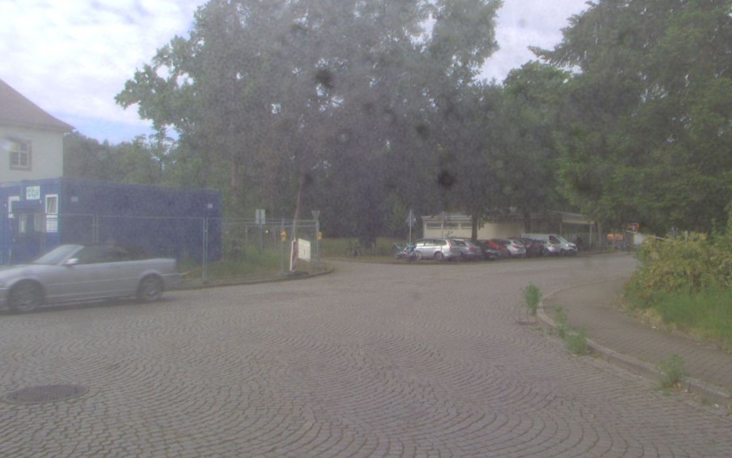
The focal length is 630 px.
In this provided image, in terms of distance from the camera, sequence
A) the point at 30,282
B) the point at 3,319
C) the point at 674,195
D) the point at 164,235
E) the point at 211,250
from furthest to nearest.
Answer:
the point at 211,250, the point at 164,235, the point at 674,195, the point at 30,282, the point at 3,319

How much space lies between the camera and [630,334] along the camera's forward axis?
988 centimetres

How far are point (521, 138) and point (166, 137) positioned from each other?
4181 centimetres

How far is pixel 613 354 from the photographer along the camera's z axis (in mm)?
8377

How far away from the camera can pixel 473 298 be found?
53.1 ft

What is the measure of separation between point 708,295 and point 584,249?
60.2 meters

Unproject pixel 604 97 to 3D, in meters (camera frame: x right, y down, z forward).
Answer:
(6.95, -3.67, 17.87)

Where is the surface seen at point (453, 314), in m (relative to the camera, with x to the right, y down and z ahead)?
(1.85, 1.72, 13.02)

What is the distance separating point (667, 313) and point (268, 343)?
257 inches

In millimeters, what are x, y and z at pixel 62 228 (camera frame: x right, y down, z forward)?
(-9184, -21, 19433)

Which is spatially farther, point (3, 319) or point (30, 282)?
point (30, 282)

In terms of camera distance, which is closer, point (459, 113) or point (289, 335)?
point (289, 335)

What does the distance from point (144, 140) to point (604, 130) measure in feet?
207

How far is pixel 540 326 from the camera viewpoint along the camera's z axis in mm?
11973

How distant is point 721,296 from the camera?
10195 millimetres

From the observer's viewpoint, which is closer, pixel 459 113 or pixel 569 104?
pixel 569 104

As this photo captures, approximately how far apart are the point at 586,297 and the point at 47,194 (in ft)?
53.7

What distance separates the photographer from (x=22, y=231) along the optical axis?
2036 centimetres

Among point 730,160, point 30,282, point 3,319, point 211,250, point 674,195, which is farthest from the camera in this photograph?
point 211,250

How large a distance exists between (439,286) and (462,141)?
33.9 m

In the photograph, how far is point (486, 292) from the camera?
58.8ft

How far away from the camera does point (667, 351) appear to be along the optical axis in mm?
8375

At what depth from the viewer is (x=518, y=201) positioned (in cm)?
6121
